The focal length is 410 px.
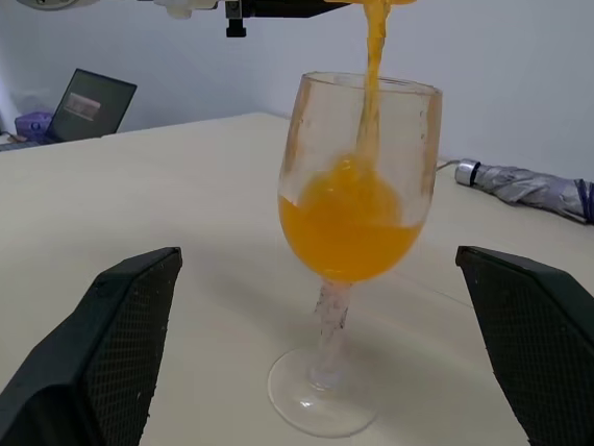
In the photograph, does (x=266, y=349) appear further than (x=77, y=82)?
No

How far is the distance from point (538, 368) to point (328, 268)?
124 mm

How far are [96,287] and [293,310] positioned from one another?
0.799ft

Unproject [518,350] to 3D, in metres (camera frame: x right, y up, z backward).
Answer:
(0.043, -0.025, -0.081)

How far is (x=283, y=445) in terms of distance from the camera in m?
0.209

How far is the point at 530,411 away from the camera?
0.251ft

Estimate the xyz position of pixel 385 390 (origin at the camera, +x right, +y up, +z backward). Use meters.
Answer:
(0.052, -0.100, -0.247)

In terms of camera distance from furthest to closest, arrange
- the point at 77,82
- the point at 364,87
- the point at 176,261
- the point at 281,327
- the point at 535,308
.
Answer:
the point at 77,82, the point at 281,327, the point at 364,87, the point at 176,261, the point at 535,308

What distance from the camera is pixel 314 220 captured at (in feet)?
0.590

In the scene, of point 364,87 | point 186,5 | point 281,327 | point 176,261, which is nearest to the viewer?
point 176,261

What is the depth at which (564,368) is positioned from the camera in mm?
68

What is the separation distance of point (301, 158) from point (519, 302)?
11.4 centimetres

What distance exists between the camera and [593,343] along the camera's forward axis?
63mm

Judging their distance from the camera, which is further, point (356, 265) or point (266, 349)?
point (266, 349)

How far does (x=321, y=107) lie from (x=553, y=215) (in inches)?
19.09

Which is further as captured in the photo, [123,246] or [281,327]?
[123,246]

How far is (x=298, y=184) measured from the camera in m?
0.181

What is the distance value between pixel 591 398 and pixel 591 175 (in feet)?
2.131

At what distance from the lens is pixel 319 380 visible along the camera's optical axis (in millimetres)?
245

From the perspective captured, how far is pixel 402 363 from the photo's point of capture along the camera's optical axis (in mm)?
270

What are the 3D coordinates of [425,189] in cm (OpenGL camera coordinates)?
(6.3, 1.7, -20.5)

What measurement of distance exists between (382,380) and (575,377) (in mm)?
202

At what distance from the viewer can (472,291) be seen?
0.328 ft
